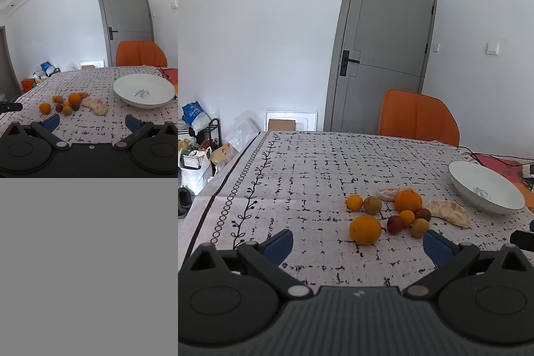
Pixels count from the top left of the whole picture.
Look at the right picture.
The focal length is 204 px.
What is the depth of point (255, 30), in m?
1.167
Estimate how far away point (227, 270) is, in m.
0.062
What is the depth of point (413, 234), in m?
0.266
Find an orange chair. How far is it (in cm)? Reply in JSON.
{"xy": [418, 118], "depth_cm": 94.4}
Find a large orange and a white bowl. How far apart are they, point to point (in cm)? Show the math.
Large orange: at (365, 229), depth ≈ 23.6 cm
White bowl: at (485, 186), depth ≈ 43.5 cm
Offset in the image plane ≈ 31.1 cm
Depth offset = 43.5 - 23.6 = 19.9 cm
Straight-line distance = sqrt(offset in the image plane^2 + depth offset^2) = sqrt(31.1^2 + 19.9^2) = 36.9 cm
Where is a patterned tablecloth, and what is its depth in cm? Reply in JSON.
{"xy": [311, 175], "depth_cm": 36.1}
